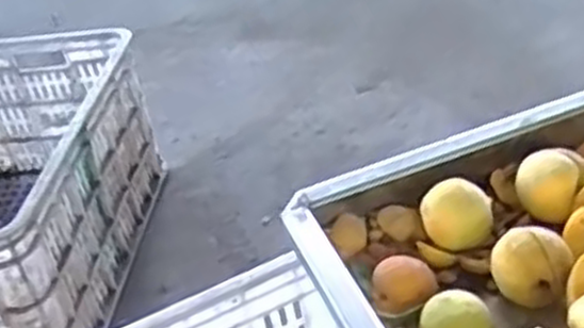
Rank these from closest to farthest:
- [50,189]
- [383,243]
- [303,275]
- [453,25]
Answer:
[383,243], [303,275], [50,189], [453,25]

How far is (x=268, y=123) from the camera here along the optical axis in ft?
5.390

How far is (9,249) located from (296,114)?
29.33 inches

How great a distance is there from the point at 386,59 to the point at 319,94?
180mm

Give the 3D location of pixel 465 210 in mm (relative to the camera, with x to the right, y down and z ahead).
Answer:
(133, 35, 632)

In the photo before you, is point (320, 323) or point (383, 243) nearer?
point (383, 243)

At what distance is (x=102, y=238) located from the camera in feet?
4.254

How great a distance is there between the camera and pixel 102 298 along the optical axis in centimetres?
127.0

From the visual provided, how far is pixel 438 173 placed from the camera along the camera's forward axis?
688 millimetres

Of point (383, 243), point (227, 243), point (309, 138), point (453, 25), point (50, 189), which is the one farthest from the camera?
point (453, 25)

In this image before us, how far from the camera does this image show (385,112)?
1684 mm

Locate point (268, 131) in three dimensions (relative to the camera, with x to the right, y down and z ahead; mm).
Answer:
(-46, -64, 1626)

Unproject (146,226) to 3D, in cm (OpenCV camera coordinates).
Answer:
(-24.7, 10.5, 143.4)

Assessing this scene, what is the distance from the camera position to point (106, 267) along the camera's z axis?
1.297m

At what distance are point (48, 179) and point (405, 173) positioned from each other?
0.584 meters

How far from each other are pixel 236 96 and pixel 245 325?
0.906 metres

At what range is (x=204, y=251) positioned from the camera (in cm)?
142.2

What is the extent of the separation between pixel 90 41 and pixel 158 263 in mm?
416

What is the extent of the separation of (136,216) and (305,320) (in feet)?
1.876

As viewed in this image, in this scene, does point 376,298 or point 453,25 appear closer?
point 376,298

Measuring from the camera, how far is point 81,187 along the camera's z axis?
4.052ft

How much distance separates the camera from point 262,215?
1.479 metres
